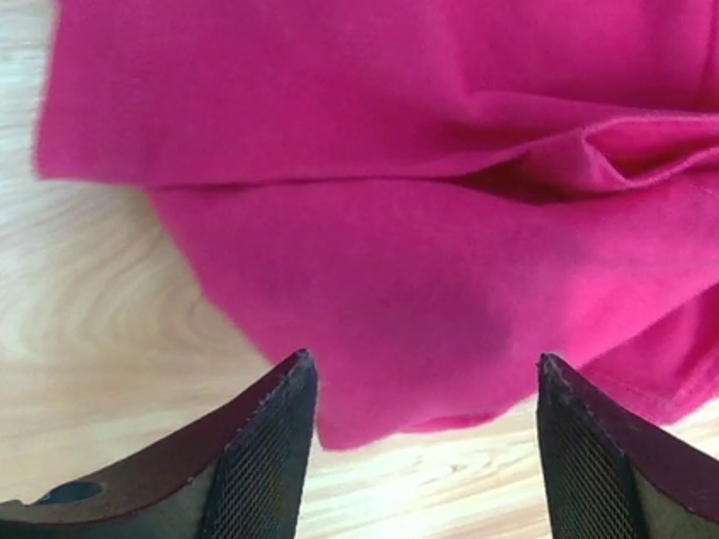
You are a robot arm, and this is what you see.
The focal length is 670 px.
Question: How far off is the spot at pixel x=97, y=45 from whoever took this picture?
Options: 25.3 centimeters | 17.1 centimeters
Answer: 17.1 centimeters

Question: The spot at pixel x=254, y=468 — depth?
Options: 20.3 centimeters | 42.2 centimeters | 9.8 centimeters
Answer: 9.8 centimeters

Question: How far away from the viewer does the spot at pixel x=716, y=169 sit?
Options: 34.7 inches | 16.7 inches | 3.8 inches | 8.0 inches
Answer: 8.0 inches

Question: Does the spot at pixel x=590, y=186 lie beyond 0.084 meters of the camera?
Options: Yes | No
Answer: Yes

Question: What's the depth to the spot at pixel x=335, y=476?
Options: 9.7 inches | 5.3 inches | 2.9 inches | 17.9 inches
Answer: 9.7 inches

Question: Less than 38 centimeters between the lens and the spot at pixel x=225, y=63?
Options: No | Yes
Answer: Yes

